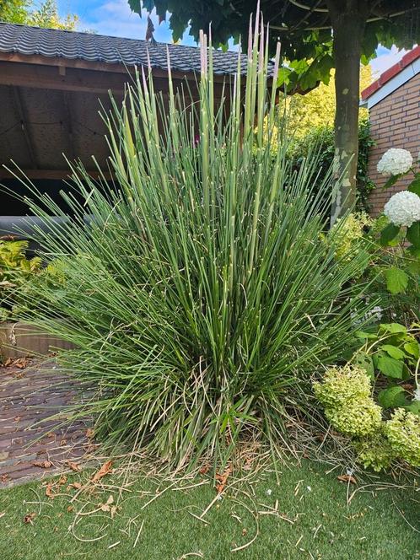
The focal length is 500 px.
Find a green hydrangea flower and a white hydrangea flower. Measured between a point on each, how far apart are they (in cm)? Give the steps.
Green hydrangea flower: pixel (342, 386), depth ≈ 176.3 cm
White hydrangea flower: pixel (395, 162), depth ≈ 210.2 cm
Offset across the image ≈ 92.1 cm
Depth offset = 210.2 - 176.3 = 33.9 cm
Distance = √(offset across the image² + depth offset²) = √(92.1² + 33.9²) = 98.1 cm
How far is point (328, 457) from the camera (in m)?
1.912
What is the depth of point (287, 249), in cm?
198.5
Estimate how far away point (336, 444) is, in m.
1.958
